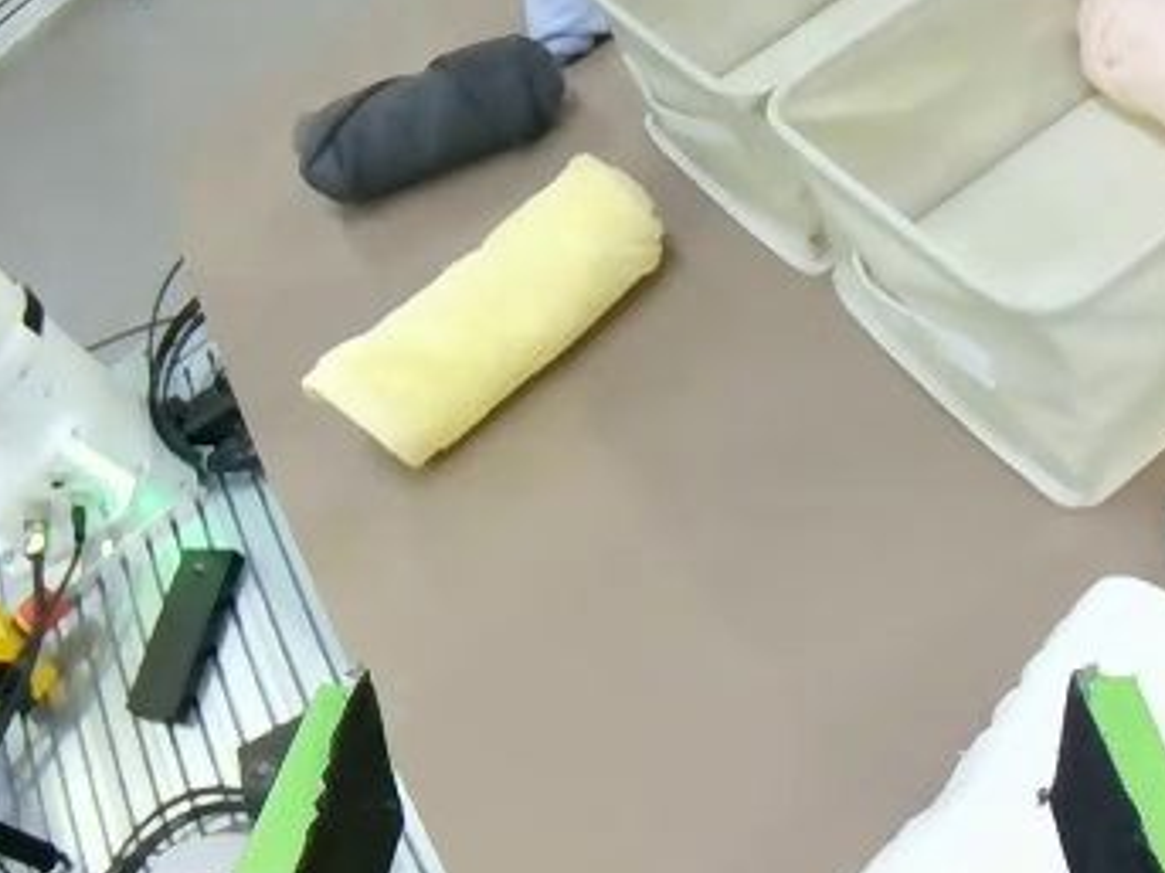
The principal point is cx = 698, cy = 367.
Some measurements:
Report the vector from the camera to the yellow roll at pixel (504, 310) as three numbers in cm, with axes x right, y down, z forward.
-11.3, -3.6, 71.1
